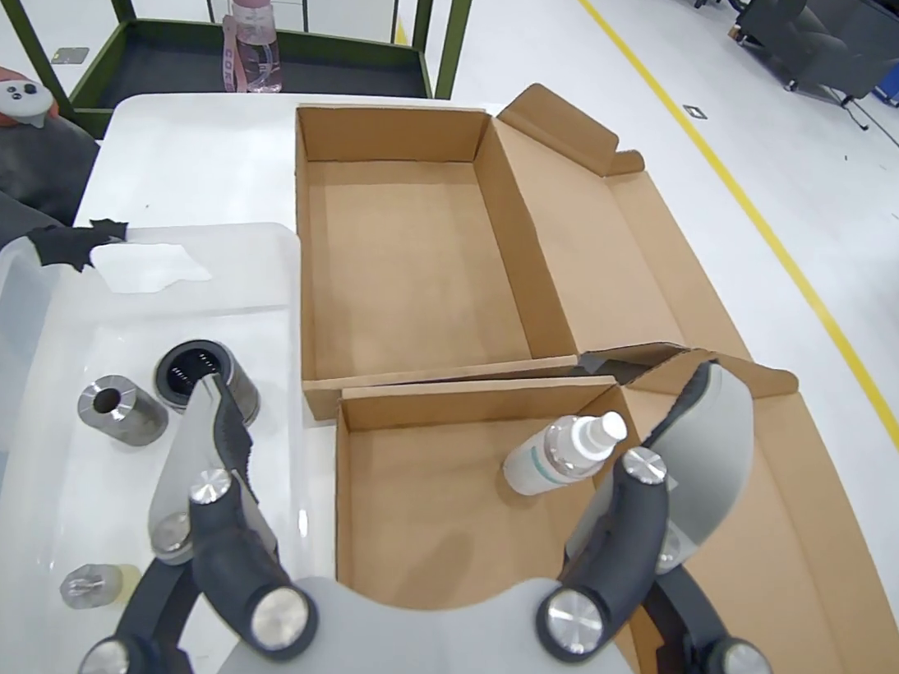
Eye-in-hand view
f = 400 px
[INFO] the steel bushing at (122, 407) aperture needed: 3.8 centimetres
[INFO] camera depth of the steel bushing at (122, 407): 25.6 centimetres
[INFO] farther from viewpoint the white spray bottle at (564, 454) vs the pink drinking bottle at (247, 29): the pink drinking bottle
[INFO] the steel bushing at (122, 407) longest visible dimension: 5.9 centimetres
